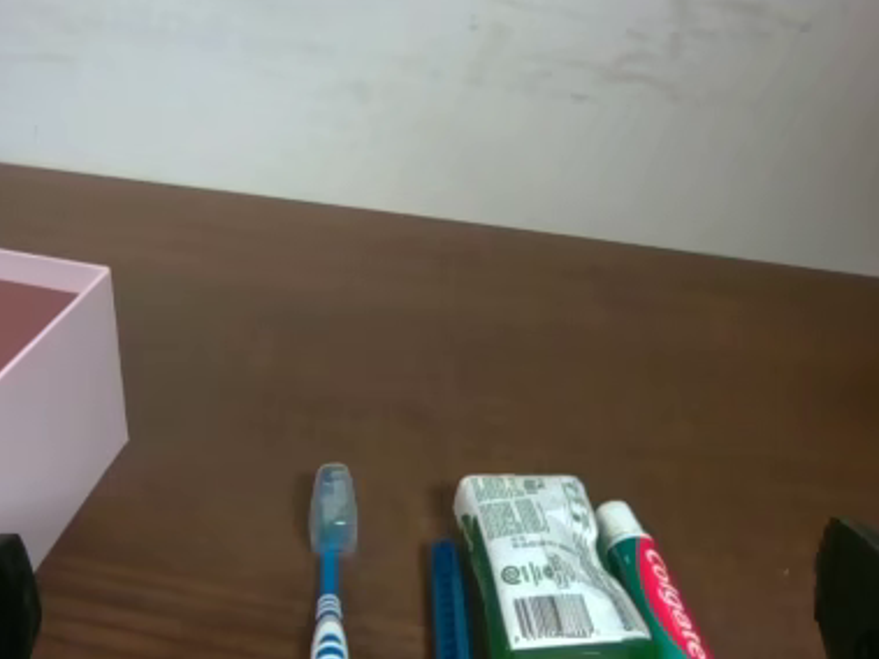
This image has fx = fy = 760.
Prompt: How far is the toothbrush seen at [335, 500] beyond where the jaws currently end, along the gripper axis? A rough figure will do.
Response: That'd be 17 cm.

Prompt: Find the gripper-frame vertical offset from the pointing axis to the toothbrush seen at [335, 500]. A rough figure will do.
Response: Move 13 cm down.

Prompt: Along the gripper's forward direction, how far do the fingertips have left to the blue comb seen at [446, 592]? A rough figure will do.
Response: About 14 cm, forward only.

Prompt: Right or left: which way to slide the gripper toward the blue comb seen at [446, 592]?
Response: Pretty sure it's right.

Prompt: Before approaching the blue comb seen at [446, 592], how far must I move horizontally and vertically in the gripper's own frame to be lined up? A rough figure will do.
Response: Shift 2 cm right and 15 cm down.

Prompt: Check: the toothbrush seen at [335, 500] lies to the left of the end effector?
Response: Yep.

